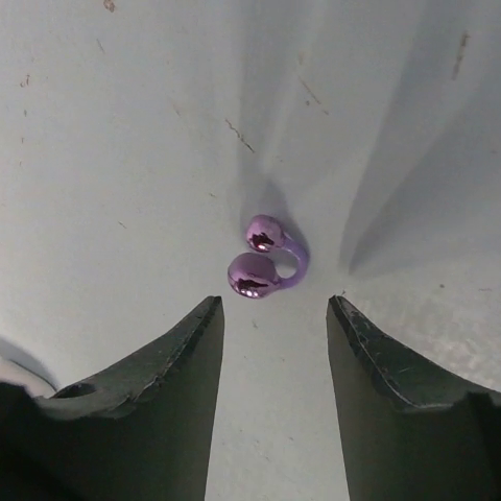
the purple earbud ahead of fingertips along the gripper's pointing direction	10 mm.
